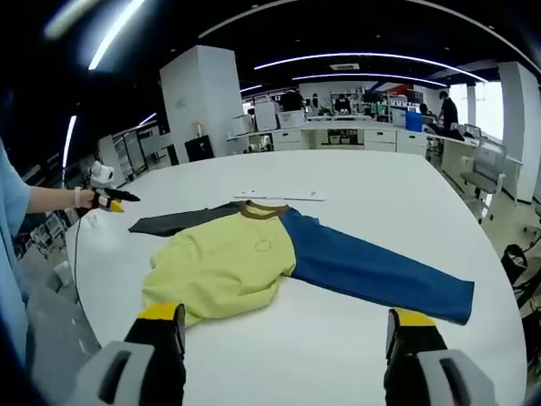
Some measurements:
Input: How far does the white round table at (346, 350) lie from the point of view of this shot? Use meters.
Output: Roughly 0.164 meters.
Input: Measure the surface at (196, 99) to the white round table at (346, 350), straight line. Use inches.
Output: Roughly 128.2 inches.
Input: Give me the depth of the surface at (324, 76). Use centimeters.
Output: Roughly 548.7 centimeters.
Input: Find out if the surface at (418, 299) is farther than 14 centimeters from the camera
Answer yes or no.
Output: Yes.
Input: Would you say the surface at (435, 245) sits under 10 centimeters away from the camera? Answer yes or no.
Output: No.
